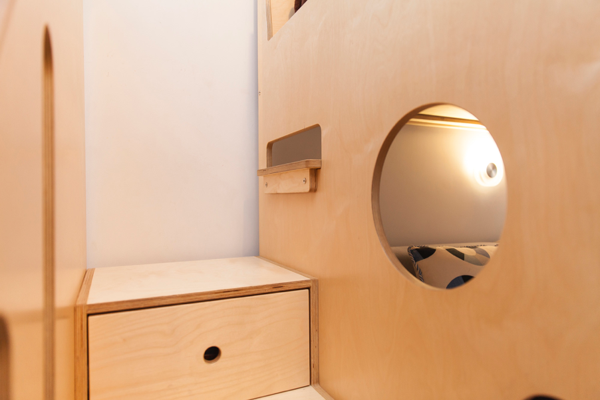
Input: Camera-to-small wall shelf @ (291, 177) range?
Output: 43.7in
